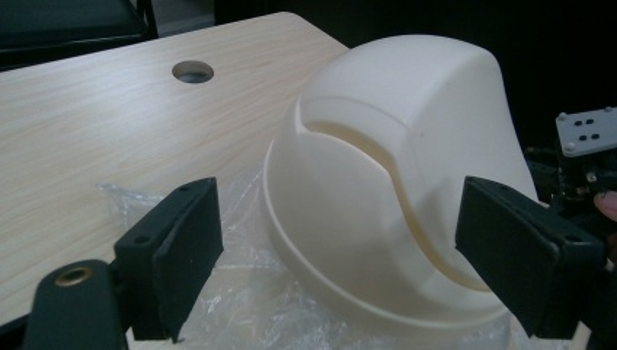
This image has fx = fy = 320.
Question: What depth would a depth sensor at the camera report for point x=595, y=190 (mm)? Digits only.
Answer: 247

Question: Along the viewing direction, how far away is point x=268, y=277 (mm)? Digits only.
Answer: 249

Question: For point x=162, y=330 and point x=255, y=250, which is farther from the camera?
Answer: point x=255, y=250

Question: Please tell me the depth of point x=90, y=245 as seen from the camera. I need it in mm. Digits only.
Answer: 237

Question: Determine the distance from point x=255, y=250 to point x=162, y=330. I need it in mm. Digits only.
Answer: 197

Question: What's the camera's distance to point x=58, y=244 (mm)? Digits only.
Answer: 234

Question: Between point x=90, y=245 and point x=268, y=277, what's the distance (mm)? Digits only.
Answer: 137

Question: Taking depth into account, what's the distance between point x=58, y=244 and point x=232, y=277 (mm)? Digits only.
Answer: 131

